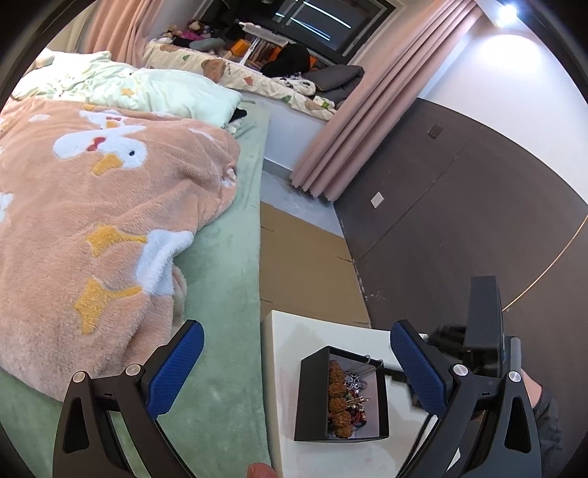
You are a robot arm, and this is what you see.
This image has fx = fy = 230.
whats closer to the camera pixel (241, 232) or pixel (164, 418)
pixel (164, 418)

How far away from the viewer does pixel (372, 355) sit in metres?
about 0.366 metres

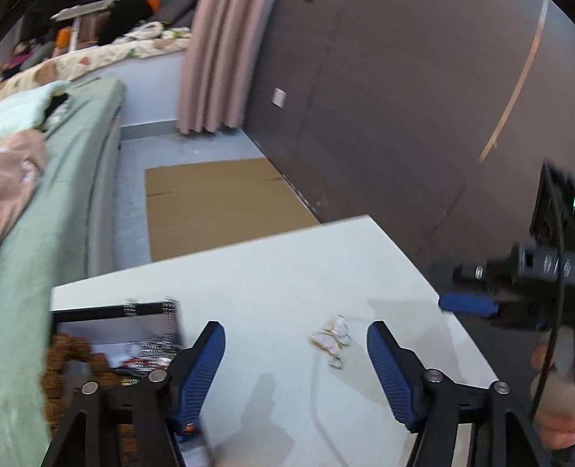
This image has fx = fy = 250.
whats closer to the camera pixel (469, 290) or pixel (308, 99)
pixel (469, 290)

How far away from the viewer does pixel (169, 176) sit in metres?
about 1.117 metres

